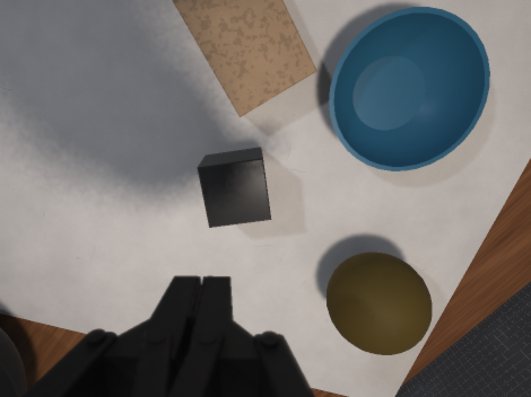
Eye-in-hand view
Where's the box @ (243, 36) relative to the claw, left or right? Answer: right
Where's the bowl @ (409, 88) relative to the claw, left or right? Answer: right
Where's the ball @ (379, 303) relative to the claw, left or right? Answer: right
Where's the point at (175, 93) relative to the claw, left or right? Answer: left
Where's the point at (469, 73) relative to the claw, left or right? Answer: right
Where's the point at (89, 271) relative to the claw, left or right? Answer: left
